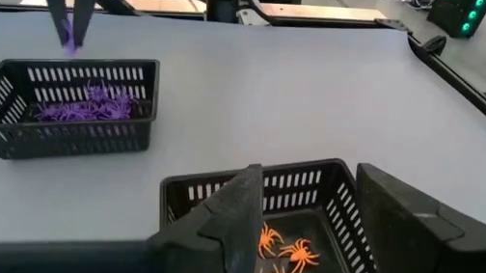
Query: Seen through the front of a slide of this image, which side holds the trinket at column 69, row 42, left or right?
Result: left
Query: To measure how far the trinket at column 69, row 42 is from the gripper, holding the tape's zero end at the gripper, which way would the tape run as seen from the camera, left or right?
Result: left
